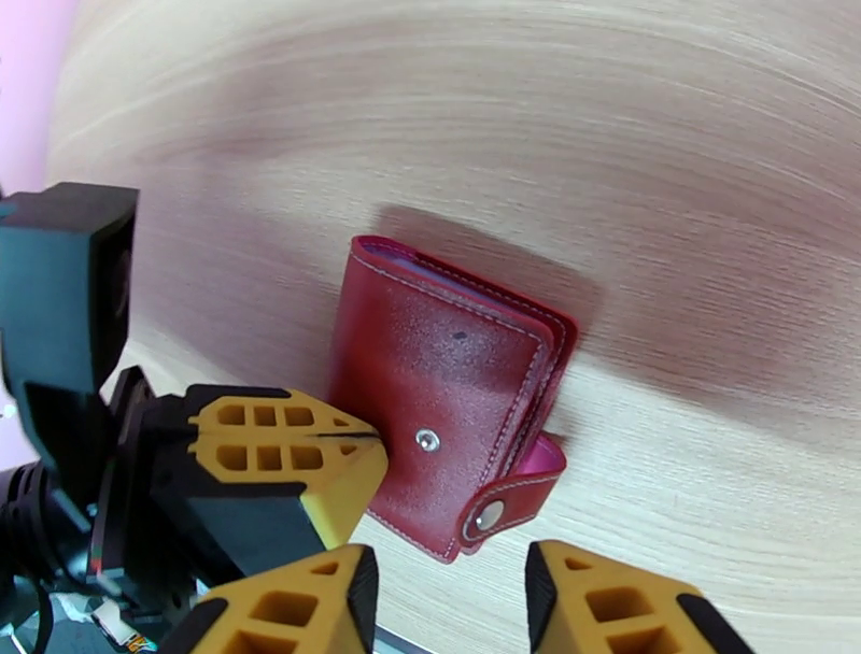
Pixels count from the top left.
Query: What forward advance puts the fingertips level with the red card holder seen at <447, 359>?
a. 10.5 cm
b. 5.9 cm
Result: b
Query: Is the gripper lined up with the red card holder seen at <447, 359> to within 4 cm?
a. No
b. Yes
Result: b
